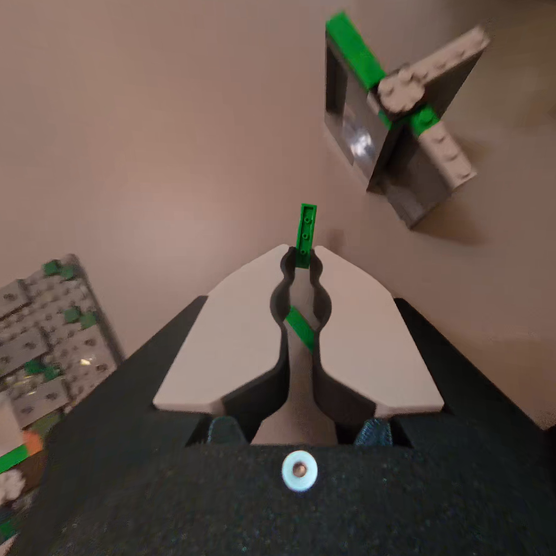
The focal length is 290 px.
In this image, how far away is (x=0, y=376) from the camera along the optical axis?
18.8cm

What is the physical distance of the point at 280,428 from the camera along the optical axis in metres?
0.166

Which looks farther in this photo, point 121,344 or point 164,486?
point 121,344

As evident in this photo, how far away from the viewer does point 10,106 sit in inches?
8.27

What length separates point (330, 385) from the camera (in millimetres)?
68

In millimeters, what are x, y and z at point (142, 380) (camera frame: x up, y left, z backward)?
(-23, 30, -71)

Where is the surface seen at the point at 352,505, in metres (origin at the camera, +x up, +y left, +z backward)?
(-0.035, -0.012, -0.045)

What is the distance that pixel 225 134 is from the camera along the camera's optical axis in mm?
185

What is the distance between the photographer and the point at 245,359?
0.244 feet

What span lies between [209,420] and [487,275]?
0.164 metres

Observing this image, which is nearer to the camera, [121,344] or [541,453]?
[541,453]

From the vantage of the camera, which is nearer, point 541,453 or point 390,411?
point 390,411

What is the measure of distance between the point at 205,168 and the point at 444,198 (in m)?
0.139

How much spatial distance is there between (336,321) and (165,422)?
0.048 m

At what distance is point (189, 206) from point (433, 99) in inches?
5.62

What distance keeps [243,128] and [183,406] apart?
0.170m

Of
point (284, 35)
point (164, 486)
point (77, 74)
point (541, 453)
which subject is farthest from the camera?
point (77, 74)

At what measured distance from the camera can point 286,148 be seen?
179 mm

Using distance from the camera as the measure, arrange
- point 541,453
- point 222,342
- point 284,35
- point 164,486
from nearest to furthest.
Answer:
1. point 164,486
2. point 222,342
3. point 541,453
4. point 284,35

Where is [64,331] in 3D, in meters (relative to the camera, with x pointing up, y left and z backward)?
(-0.031, 0.124, -0.185)

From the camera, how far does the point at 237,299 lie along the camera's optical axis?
3.73 inches

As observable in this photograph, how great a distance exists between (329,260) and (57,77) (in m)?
0.230

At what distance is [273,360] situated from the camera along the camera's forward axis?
0.074 metres
